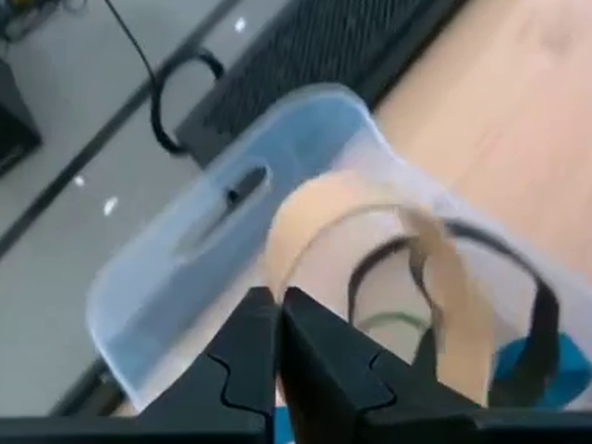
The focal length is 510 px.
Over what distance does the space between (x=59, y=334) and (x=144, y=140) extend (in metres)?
0.602

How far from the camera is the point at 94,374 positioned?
24.1cm

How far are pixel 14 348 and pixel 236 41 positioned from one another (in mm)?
1105

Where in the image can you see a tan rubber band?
(345, 226)

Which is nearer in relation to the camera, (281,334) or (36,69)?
(281,334)

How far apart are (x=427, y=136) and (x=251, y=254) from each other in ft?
0.365

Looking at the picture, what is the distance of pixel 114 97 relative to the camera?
1.586m

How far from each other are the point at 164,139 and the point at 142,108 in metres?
0.186

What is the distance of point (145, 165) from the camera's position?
4.671 feet

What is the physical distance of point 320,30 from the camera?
31.1 centimetres

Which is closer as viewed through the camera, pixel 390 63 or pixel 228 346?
pixel 228 346

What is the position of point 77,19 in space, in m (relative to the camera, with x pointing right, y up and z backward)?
(-0.851, 0.790, -1.847)

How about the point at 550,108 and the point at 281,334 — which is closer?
the point at 281,334

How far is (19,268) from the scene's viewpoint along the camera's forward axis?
137.2 cm

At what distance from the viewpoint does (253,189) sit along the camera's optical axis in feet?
0.741

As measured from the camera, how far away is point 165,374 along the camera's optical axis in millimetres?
246

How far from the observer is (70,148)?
60.39 inches

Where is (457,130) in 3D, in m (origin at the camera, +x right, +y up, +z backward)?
(0.082, 0.048, -0.273)
